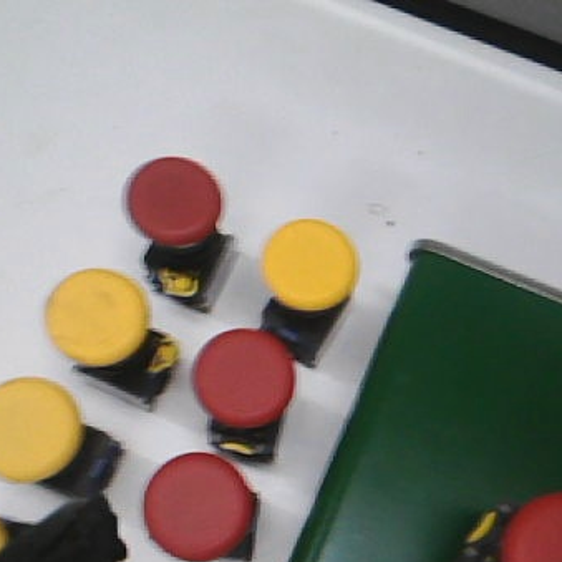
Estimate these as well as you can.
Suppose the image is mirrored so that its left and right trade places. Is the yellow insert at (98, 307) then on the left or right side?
right
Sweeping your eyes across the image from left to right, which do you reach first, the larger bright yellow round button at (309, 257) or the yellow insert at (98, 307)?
the yellow insert
